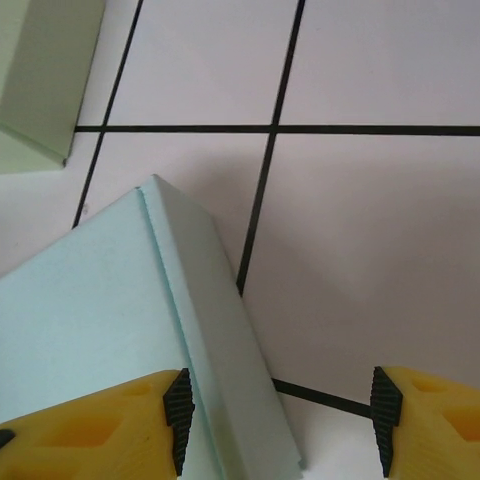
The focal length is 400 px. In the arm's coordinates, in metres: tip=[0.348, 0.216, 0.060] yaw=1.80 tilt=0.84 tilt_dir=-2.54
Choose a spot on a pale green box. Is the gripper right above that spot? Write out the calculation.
Pale green box: at (23, 52)
Spot straight below the gripper: (333, 381)
Offset right in the image ≈ -0.128 m
Offset up in the image ≈ 0.149 m
Image right, in the arm's axes = (cos(yaw), sin(yaw)) = (cos(1.80), sin(1.80)) = (-0.227, 0.974)
Image up, in the arm's axes = (-sin(yaw), cos(yaw)) = (-0.974, -0.227)
Move = offset right × image right + offset up × image up = -0.128 × (-0.227, 0.974) + 0.149 × (-0.974, -0.227) = (-0.116, -0.158) m
Target = tip + move = (0.348, 0.216) + (-0.116, -0.158) = (0.232, 0.058) m
Distance to move = √((-0.116)² + (-0.158)²) = 0.196 m
Lined up (within 0.02 m)? 0.196 ≥ 0.02, so no
